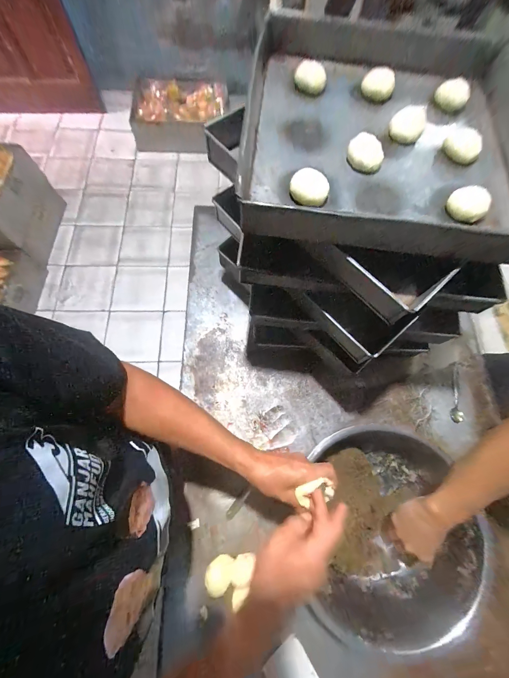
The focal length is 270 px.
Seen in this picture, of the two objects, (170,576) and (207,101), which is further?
(207,101)

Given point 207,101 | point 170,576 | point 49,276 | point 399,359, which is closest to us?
point 170,576

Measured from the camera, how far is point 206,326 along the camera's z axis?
0.733m

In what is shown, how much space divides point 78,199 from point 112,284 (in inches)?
32.48

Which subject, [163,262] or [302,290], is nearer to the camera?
[302,290]

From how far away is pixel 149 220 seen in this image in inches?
82.76

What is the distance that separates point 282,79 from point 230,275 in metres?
0.408

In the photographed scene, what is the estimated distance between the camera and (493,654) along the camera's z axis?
1.802ft

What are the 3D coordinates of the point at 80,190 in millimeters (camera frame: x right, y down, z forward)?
(-1230, -1050, 1893)

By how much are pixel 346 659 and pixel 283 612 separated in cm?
18.7

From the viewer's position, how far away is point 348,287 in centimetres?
45.1

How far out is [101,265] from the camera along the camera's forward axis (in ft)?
5.622

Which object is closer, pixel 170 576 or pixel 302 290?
pixel 302 290

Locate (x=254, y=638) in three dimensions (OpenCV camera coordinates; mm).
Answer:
(0, 595, 531)

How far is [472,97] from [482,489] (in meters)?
0.667

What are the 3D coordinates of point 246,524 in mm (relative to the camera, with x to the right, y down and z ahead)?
(-18, 404, 581)

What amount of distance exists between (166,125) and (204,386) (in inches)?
79.61

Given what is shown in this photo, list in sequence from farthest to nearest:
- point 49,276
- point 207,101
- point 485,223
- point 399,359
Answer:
point 207,101 > point 49,276 > point 399,359 > point 485,223

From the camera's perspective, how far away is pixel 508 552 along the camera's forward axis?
58.5cm

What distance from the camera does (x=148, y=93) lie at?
1.691 meters

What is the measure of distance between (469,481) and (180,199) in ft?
7.246

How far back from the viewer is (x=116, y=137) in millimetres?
1945

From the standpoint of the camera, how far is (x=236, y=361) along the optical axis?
70.4cm
